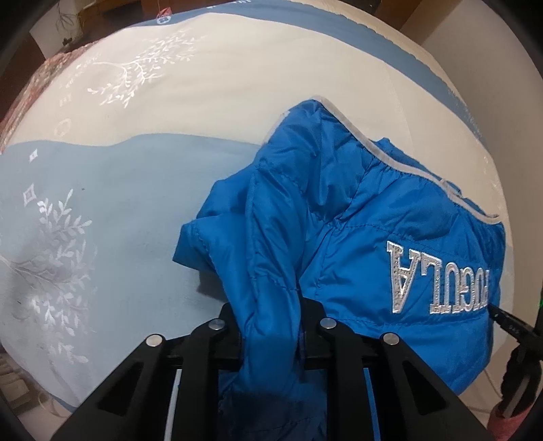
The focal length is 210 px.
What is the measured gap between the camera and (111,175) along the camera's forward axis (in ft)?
0.499

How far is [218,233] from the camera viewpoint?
0.100 meters

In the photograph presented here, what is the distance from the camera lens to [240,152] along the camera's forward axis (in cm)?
17.9

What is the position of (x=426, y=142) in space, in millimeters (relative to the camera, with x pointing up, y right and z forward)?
(149, 269, 262)

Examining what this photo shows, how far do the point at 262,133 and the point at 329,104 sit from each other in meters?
0.073

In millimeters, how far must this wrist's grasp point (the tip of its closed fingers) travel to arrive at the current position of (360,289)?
72

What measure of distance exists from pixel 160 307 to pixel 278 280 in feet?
0.364

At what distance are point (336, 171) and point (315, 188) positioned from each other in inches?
1.06

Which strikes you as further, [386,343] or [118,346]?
[118,346]

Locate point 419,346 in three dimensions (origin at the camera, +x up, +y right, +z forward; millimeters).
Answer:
(-116, 147, 142)

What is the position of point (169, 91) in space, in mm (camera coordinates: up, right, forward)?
(161, -118, 184)

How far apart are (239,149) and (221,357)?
0.168m

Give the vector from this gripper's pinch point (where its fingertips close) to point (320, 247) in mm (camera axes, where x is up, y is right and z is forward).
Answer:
(21, 39, 26)

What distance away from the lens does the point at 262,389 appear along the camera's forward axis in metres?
0.065

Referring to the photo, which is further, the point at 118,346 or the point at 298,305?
the point at 118,346

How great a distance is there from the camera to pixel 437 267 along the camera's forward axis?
0.166 m

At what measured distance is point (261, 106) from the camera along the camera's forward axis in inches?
7.74

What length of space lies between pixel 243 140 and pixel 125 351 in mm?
222

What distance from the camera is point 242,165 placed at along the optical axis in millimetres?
176

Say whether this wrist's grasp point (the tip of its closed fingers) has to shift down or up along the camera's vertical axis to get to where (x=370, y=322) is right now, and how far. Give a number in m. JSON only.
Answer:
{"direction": "down", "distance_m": 0.041}

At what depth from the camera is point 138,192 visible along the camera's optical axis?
15.5 cm

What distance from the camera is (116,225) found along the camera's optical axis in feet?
0.475

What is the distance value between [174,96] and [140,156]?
8.5 cm

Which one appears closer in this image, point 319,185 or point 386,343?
point 386,343

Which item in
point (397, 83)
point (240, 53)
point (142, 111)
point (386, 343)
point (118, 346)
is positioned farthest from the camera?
point (397, 83)

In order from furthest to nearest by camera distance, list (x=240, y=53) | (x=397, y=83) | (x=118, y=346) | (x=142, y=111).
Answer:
(x=397, y=83) → (x=240, y=53) → (x=142, y=111) → (x=118, y=346)

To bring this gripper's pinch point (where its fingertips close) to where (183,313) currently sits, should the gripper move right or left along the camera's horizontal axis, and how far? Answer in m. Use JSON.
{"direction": "left", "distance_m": 0.068}
